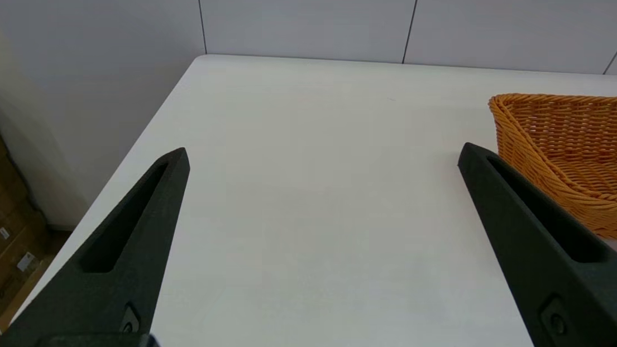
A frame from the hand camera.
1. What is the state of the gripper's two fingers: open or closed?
Open
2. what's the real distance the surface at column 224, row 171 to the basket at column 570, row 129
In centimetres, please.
44.2
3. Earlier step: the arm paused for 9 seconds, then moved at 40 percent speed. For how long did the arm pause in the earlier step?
9 seconds
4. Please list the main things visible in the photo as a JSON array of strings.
["two dark gripper fingers", "brown woven basket", "white tabletop", "grey panels", "brown box-like items at the lower left"]
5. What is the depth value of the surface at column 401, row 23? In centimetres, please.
61.9
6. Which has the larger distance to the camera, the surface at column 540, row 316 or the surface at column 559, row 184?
surface at column 559, row 184
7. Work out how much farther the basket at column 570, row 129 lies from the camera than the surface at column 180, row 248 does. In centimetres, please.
13.7
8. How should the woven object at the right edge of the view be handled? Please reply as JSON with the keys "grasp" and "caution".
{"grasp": "Grip the rim gently from above, with one finger on each side of the wall", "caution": "Avoid squeezing hard or snagging the woven strands"}
